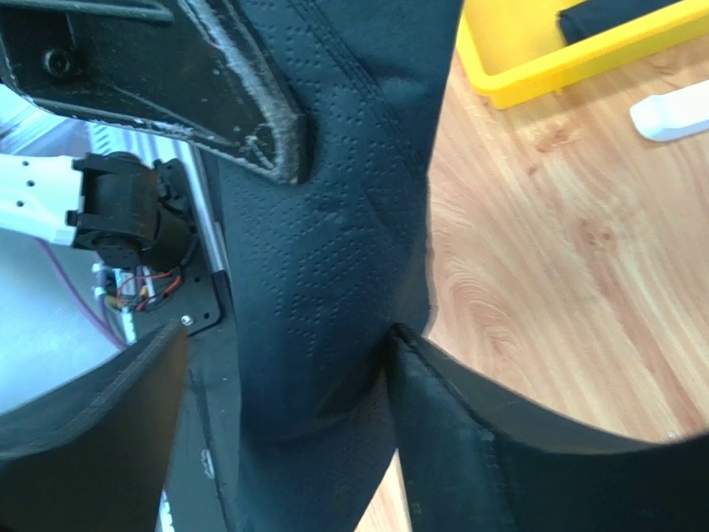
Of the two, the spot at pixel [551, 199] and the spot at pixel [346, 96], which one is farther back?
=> spot at pixel [551, 199]
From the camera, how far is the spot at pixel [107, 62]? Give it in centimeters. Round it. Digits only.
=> 12
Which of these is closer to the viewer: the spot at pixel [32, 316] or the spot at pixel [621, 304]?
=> spot at pixel [621, 304]
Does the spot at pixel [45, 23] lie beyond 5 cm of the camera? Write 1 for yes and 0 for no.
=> 1
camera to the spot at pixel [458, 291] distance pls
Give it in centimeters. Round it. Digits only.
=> 46
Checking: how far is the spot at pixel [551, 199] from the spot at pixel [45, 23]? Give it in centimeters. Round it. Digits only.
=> 41
